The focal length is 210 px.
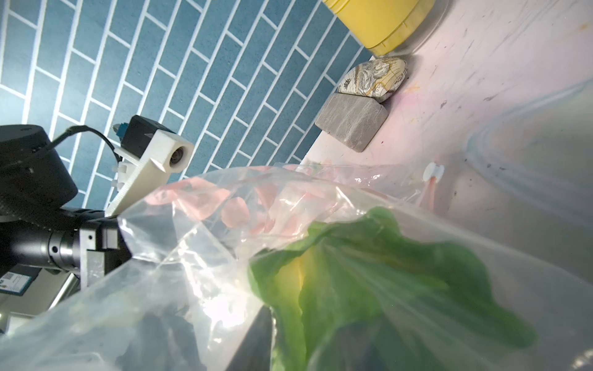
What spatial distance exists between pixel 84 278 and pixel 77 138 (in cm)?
48.3

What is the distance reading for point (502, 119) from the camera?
166 mm

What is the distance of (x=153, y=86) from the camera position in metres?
0.435

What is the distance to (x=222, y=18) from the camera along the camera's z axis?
1.322 ft

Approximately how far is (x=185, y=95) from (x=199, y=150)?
0.115 m

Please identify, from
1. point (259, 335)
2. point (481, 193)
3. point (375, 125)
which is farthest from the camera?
point (375, 125)

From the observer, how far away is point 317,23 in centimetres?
43.0

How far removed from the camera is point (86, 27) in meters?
0.376

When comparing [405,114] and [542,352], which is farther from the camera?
[405,114]

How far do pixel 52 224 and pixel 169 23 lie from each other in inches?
15.69

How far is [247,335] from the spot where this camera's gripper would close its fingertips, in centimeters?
2.9

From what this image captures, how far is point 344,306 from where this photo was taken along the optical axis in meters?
0.106

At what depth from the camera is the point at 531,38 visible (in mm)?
174

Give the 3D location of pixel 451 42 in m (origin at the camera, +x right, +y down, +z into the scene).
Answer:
(0.180, -0.166, 0.248)

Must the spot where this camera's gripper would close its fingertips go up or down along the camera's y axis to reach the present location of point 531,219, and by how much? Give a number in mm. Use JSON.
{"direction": "up", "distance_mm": 36}

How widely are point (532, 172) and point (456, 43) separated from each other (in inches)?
7.18

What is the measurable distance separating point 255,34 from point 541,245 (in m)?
0.502

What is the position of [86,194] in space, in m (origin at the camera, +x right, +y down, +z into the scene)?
(-0.523, 0.005, 0.509)

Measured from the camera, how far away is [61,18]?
14.35 inches

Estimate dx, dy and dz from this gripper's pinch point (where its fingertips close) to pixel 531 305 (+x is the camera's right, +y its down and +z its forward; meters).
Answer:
(0.125, 0.006, 0.017)

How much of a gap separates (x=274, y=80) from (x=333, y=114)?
0.611 feet

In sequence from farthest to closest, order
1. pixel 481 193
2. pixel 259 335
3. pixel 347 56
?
pixel 347 56 → pixel 481 193 → pixel 259 335

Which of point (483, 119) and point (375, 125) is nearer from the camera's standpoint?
point (483, 119)

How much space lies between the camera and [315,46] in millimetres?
449

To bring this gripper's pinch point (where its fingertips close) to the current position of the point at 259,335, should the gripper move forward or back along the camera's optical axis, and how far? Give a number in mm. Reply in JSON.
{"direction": "back", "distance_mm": 22}

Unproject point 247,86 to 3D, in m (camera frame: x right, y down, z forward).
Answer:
(-0.115, -0.220, 0.464)
